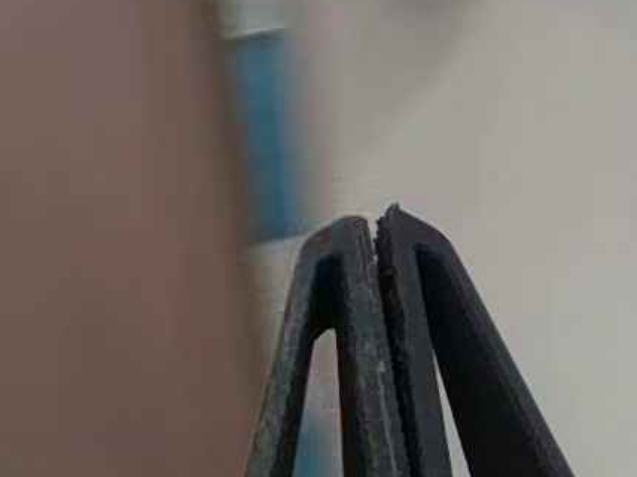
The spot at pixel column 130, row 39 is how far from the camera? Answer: Roughly 64.6 cm.
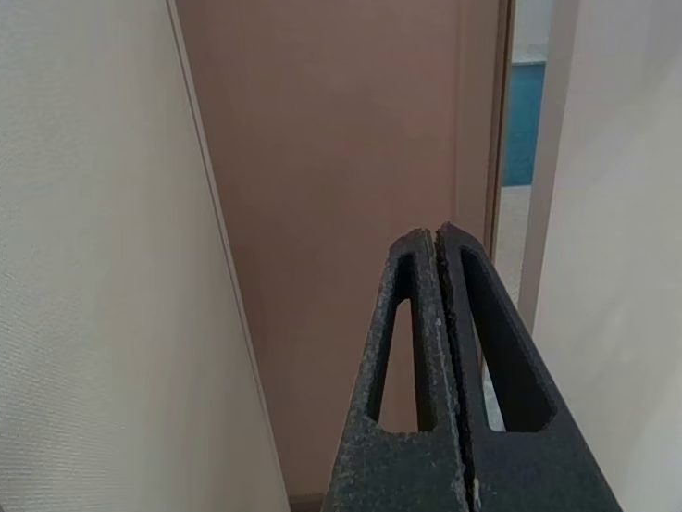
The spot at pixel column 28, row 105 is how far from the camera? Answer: Roughly 25.0 cm.
